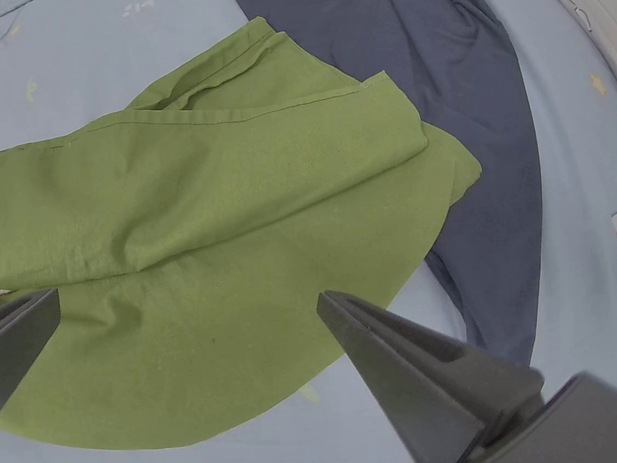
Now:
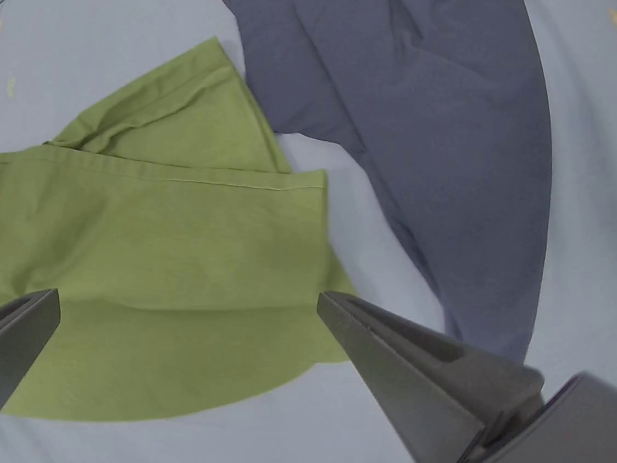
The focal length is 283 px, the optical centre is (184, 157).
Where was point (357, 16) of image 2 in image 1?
[388, 70]
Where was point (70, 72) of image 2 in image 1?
[101, 87]
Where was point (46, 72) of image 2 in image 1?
[73, 84]
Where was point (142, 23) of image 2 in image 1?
[182, 51]
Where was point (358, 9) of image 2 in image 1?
[388, 65]
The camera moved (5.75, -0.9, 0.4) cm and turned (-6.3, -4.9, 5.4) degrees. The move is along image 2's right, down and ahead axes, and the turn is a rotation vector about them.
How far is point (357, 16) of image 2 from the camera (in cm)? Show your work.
Same point in image 1: (388, 70)
Lens distortion: too large to triangulate
Depth ~ 18.6 cm
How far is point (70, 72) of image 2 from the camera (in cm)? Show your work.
Same point in image 1: (101, 87)
Lens distortion: too large to triangulate
Depth ~ 32.3 cm
